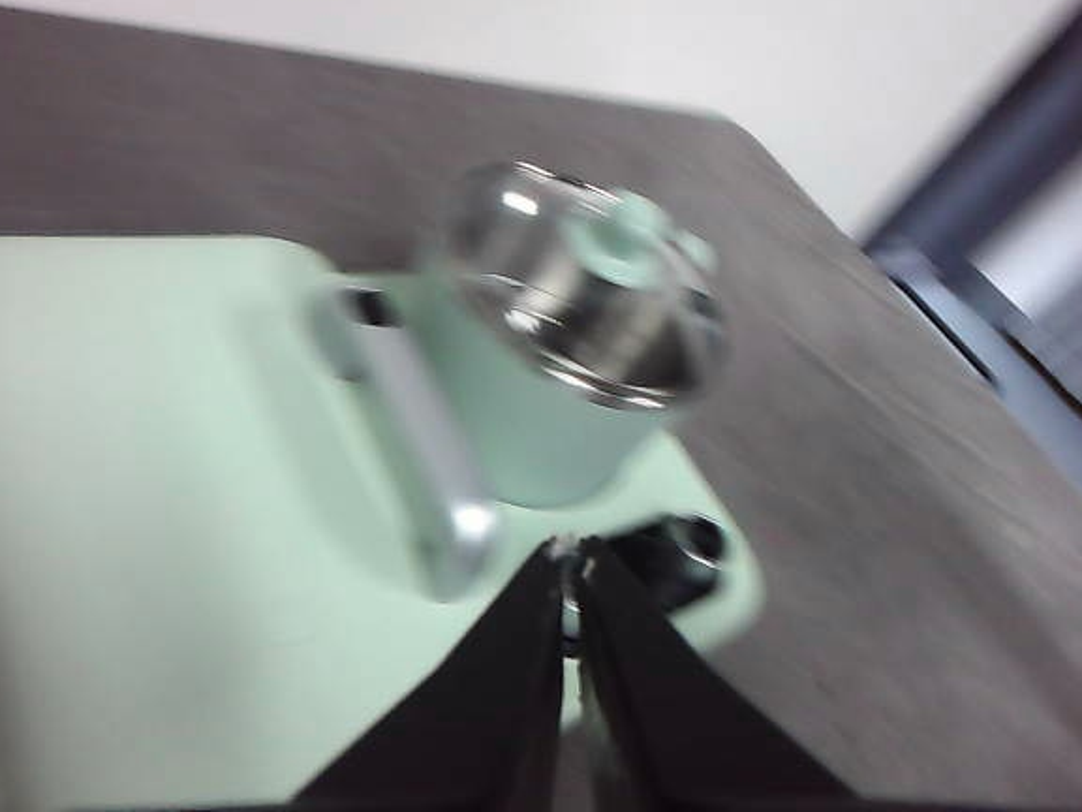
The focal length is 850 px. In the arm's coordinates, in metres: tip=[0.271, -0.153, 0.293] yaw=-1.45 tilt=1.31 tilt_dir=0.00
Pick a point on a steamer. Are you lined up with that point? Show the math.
Steamer: at (556, 406)
Going straight down, the gripper lands: below the picture
Offset right in the picture ≈ 0.053 m
Offset up in the picture ≈ 0.203 m
Picture right, in the arm's axes = (cos(yaw), sin(yaw)) = (cos(-1.45), sin(-1.45)) = (0.121, -0.993)
Picture up, in the arm's axes = (-sin(yaw), cos(yaw)) = (0.993, 0.121)
Move = offset right × picture right + offset up × picture up = 0.053 × (0.121, -0.993) + 0.203 × (0.993, 0.121) = (0.208, -0.028) m
New position = tip + move = (0.271, -0.153) + (0.208, -0.028) = (0.479, -0.181) m
Distance to move = √(0.208² + (-0.028)²) = 0.210 m
Lined up (within 0.02 m)? 0.210 ≥ 0.02, so no
